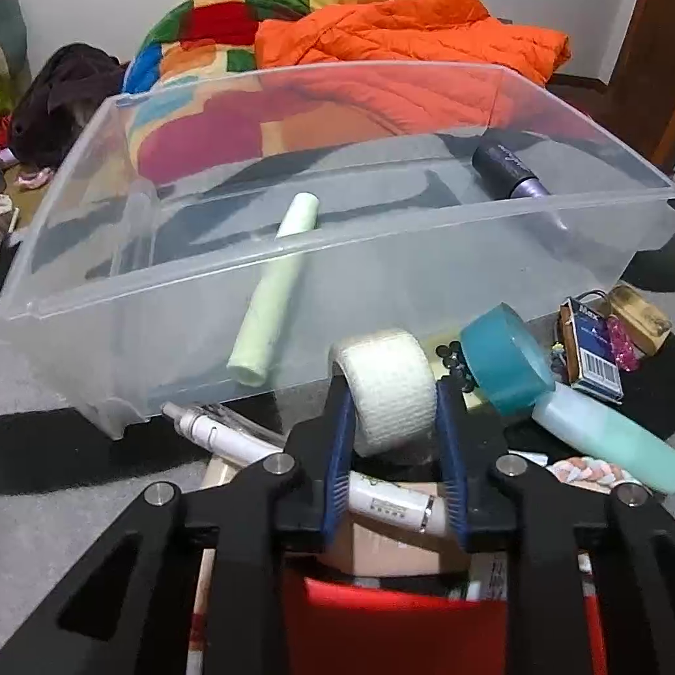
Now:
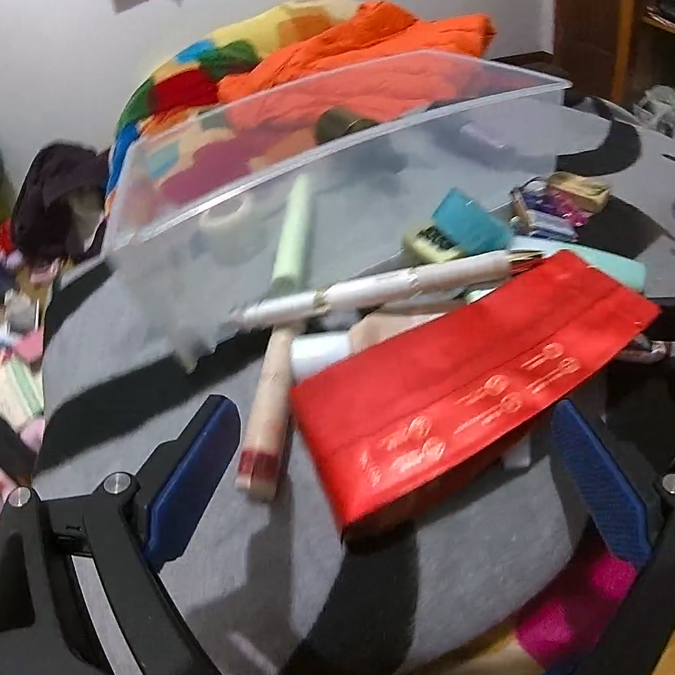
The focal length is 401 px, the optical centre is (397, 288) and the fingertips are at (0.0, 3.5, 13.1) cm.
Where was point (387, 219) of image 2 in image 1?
[403, 297]
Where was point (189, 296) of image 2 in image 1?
[128, 351]
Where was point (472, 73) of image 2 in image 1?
[547, 109]
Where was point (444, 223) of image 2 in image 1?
[473, 352]
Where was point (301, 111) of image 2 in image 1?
[337, 82]
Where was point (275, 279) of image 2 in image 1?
[231, 366]
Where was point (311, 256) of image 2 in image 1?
[292, 321]
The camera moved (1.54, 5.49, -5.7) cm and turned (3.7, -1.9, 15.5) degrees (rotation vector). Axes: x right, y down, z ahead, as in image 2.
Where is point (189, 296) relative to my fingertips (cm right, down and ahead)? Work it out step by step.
Match in image 1: (128, 351)
Lens distortion: too large to triangulate
Depth by eye ≈ 16.0 cm
Right of the camera ≈ -9.1 cm
Down from the camera ≈ 0.4 cm
Offset = (right, down, depth) − fingertips = (-9.1, 0.4, 16.0) − (0.0, 3.5, 13.1) = (-9.1, -3.1, 2.9) cm
Would closing now pinch that exact spot? no
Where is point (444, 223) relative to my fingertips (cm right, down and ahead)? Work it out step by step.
Match in image 1: (473, 352)
Lens distortion: small
Without the rotation = (473, 352) rotated by (-3.7, 1.9, -15.5) degrees = (506, 354)
Shift in y = 354 − 223 = 131 px
Pixels from centre = 354 − 288 = 66 px
Depth = (focal length × move down − pixels from centre × move ahead) / shift = (401 × 5.49 − 66 × (-5.7)) / 131 = (2201.49 − (-376.2)) / 131 = 2577.69 / 131 = 19.7 cm
Right of the camera = (x − centre x) × depth / focal length = (444 − 397) × 19.7 / 401 = 2.3 cm
Down from the camera = (y − centre y) × depth / focal length = (223 − 288) × 19.7 / 401 = -3.2 cm
Offset = (right, down, depth) − fingertips = (2.3, -3.2, 19.7) − (0.0, 3.5, 13.1) = (2.3, -6.7, 6.6) cm
Would closing now pinch that exact spot? no
